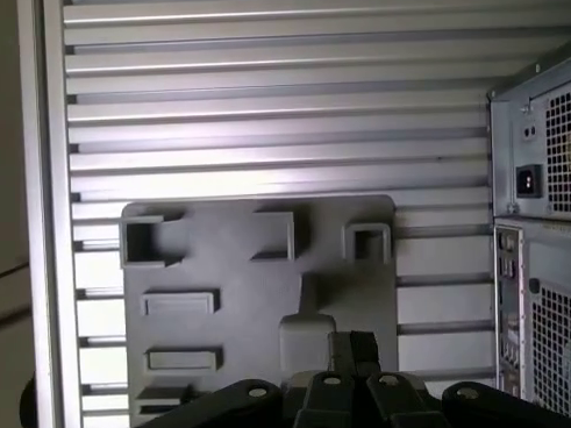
I want to know how far point 188,312 is from the camera. Measure in cm. No need to be exact. -> 37
ok so point 308,9 and point 320,332, which one is further away from the camera in this shot -> point 308,9
Depth of point 480,20 from the viewer? Measure in cm. No need to be exact. -> 35
Quick one: depth of point 141,109? Measure in cm. No need to be exact. -> 38
What's the distance to point 265,252 from the camera position? Measure in cm. No need to be exact. -> 37
